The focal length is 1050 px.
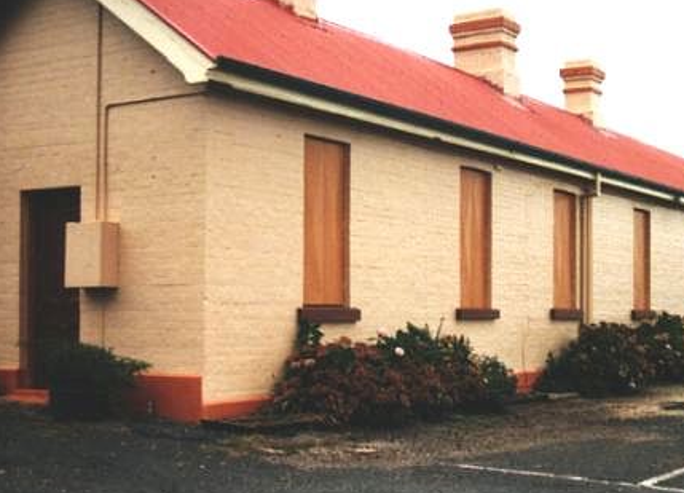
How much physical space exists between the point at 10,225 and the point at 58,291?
0.99m

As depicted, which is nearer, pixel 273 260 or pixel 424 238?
pixel 273 260

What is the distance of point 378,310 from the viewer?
43.7 ft

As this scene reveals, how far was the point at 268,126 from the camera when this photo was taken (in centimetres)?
1186

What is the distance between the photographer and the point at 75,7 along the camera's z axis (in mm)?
12519

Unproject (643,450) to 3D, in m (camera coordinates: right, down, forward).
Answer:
(2.85, 1.93, 9.75)

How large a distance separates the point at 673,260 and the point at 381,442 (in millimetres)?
14144

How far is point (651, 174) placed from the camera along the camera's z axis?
2289 cm

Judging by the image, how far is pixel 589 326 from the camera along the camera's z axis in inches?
703

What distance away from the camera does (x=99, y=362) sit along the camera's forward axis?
10.8 m

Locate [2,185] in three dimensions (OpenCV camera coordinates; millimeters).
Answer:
(-4134, -731, 13126)

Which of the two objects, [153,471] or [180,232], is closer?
[153,471]

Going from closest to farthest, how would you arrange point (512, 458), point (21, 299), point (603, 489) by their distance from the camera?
point (603, 489) < point (512, 458) < point (21, 299)

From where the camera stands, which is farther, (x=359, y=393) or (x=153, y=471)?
(x=359, y=393)

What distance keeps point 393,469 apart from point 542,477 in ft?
3.97

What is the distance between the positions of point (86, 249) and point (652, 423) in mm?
6738

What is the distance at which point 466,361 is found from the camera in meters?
13.3

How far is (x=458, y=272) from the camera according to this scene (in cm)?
1500

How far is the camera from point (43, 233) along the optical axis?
512 inches

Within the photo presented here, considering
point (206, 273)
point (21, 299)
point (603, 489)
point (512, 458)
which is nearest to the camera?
point (603, 489)

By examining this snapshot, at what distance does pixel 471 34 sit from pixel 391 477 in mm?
15051

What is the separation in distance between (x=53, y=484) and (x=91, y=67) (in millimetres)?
6139

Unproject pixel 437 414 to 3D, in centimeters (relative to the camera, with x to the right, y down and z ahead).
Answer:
(113, 198, 1234)
